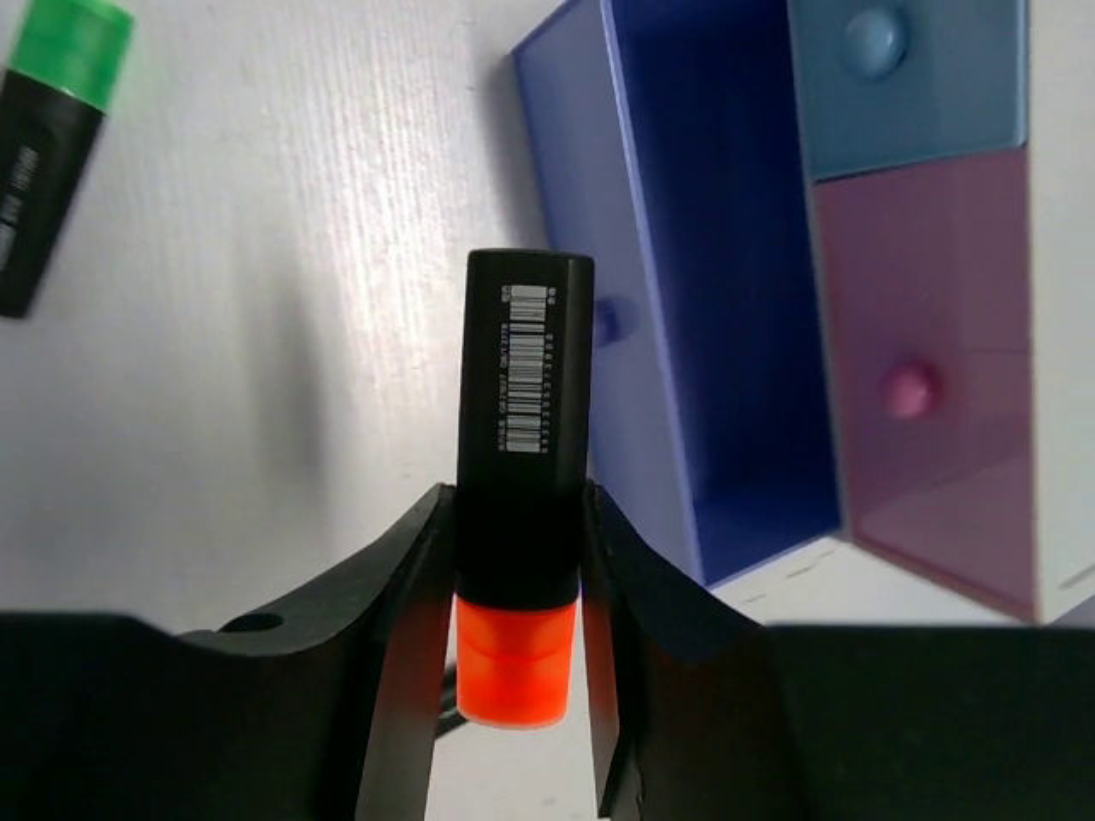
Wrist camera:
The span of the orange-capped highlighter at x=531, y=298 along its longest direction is nine centimetres.
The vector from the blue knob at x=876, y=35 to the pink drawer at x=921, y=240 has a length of six centimetres.
